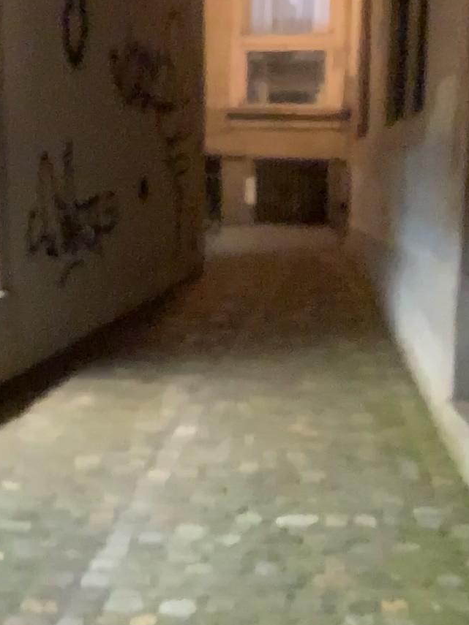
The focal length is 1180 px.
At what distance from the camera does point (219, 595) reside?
9.91 ft

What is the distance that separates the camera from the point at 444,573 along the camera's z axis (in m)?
3.15

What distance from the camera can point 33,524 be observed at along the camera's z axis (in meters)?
3.50

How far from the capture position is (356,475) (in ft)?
12.9

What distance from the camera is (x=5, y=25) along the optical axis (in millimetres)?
4939

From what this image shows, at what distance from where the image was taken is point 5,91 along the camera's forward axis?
16.2 feet
